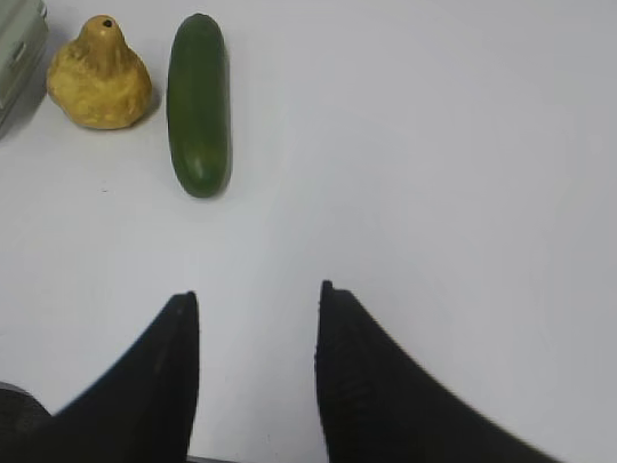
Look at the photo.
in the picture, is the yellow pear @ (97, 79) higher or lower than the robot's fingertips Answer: Higher.
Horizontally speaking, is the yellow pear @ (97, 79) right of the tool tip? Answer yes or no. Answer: No.
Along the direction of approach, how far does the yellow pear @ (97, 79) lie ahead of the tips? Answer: Around 29.5 centimetres.
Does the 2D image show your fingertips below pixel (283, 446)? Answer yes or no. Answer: No.
